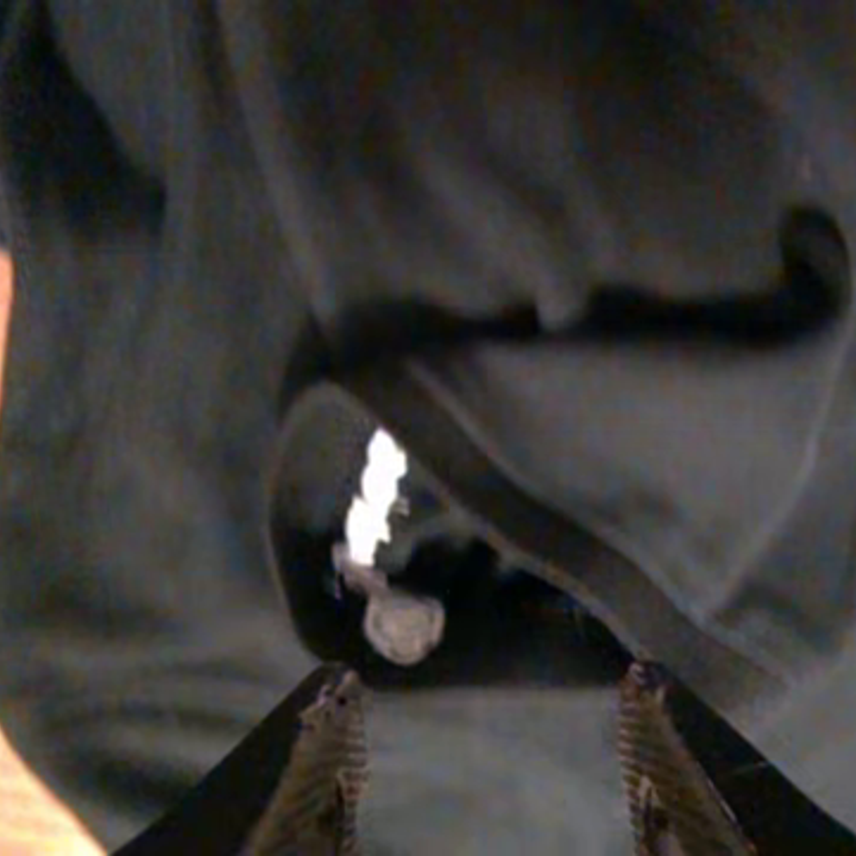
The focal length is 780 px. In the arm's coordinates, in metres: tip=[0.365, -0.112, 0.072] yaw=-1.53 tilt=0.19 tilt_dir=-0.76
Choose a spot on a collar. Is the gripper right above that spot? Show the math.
Collar: at (536, 514)
Spot straight below the gripper: (443, 487)
Offset right in the image ≈ 0.021 m
Offset up in the image ≈ -0.010 m
Image right, in the arm's axes = (cos(yaw), sin(yaw)) = (cos(-1.53), sin(-1.53)) = (0.041, -0.999)
Image up, in the arm's axes = (-sin(yaw), cos(yaw)) = (0.999, 0.041)
Move = offset right × image right + offset up × image up = 0.021 × (0.041, -0.999) + (-0.010) × (0.999, 0.041) = (-0.009, -0.021) m
Goal = tip + move = (0.365, -0.112) + (-0.009, -0.021) = (0.356, -0.133) m
Distance to move = √((-0.009)² + (-0.021)²) = 0.023 m
Lined up (within 0.02 m)? 0.023 ≥ 0.02, so no
